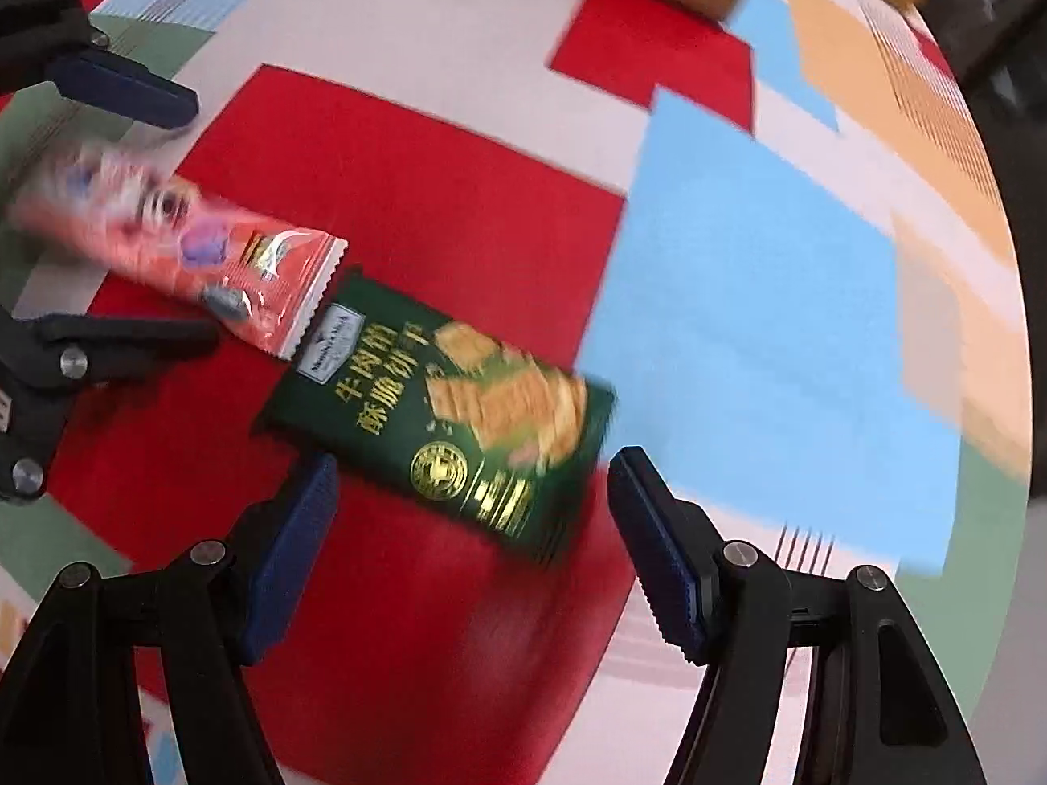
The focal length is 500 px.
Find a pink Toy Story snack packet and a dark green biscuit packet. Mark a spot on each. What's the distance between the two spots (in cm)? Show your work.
Pink Toy Story snack packet: pixel (263, 272), depth ~ 13.4 cm
Dark green biscuit packet: pixel (446, 414), depth ~ 12.5 cm
Difference across the image ~ 6.6 cm
Depth difference = 13.4 - 12.5 = 0.9 cm
Straight-line distance = sqrt(difference across the image**2 + depth difference**2) = sqrt(6.6**2 + 0.9**2) = 6.7 cm
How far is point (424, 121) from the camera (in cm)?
16.7
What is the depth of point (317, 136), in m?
0.16
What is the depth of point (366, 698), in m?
0.11
